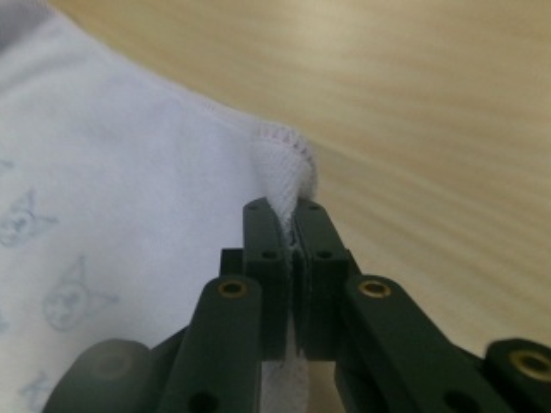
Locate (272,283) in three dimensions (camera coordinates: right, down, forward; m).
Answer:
(-0.001, 0.016, 0.077)

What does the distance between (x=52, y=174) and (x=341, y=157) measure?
135 mm

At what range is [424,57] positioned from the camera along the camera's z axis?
0.176 m

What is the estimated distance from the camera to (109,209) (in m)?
0.157

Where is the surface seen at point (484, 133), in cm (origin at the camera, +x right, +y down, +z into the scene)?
(8.0, -2.8, 14.9)

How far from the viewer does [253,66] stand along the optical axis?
0.190 m

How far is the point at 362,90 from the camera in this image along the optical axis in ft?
0.559

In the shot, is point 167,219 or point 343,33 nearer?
point 167,219

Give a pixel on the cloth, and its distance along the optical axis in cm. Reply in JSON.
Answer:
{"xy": [97, 172], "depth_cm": 16.8}

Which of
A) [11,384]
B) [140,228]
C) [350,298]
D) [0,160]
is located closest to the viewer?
[350,298]

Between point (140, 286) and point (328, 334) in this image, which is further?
point (140, 286)

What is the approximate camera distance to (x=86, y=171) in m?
0.169

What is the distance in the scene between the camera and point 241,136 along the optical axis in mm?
159

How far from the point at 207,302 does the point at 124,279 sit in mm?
80

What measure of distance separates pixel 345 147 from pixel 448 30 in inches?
3.32

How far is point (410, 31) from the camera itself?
186 millimetres

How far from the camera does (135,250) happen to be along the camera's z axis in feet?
0.460

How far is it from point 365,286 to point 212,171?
0.095m
